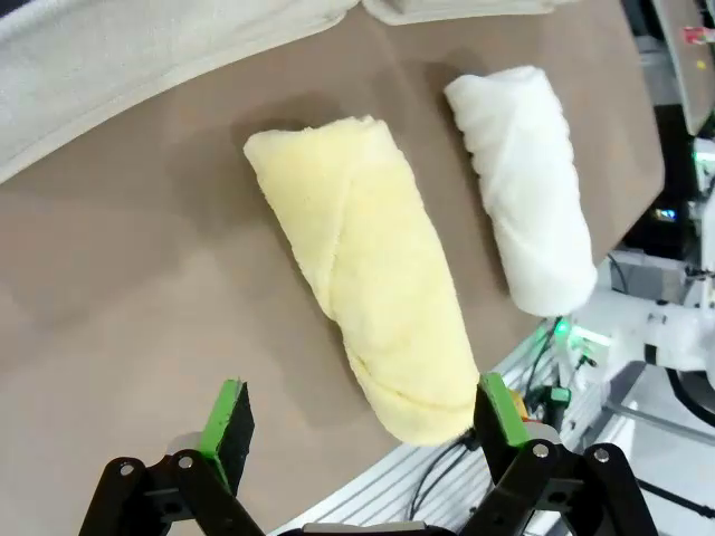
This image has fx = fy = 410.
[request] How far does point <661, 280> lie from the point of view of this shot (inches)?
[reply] Roughly 96.0 in from the viewpoint.
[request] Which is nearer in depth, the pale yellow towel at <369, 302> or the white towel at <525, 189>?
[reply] The pale yellow towel.
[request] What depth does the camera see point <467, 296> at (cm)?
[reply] Close to 34.2 cm.
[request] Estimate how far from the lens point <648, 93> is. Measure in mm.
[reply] 549 mm from the camera.
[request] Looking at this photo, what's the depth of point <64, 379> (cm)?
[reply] Somewhere near 19.4 cm.
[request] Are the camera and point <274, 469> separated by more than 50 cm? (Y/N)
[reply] N.
